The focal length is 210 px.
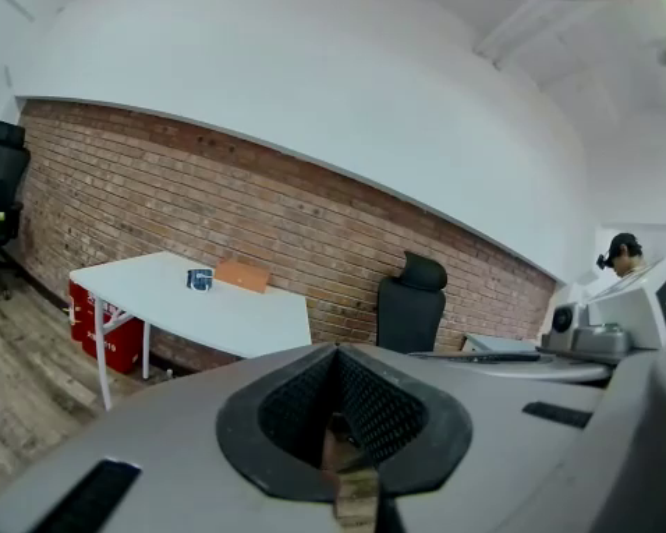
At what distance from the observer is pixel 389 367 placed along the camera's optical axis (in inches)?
3.50

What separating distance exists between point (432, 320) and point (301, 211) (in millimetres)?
906

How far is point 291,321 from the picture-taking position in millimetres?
764

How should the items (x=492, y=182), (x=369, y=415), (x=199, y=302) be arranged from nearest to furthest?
(x=369, y=415) < (x=199, y=302) < (x=492, y=182)

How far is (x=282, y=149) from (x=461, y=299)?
56.54 inches

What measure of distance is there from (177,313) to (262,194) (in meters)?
0.689

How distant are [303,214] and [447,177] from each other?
0.815 meters

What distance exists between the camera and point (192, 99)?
69.9 centimetres

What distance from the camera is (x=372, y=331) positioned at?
122.2cm

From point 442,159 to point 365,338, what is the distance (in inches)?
43.50

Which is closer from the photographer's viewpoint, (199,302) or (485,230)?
(199,302)

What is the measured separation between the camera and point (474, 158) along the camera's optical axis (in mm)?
1016

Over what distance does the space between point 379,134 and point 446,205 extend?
0.521 meters

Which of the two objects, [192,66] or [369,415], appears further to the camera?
[192,66]

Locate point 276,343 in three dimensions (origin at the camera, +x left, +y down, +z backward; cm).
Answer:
(16.0, 22.4, -58.0)

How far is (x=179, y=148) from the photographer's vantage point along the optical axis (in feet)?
2.786

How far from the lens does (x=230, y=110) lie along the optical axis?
29.52 inches

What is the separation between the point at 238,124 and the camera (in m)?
0.772

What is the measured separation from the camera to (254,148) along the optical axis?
93.0cm

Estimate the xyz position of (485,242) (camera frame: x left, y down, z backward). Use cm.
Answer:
(-107.7, -15.1, -128.9)

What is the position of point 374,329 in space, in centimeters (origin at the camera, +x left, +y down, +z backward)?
(-24.2, 37.9, -122.3)

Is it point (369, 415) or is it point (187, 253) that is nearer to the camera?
point (369, 415)

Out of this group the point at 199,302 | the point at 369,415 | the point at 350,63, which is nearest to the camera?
the point at 369,415
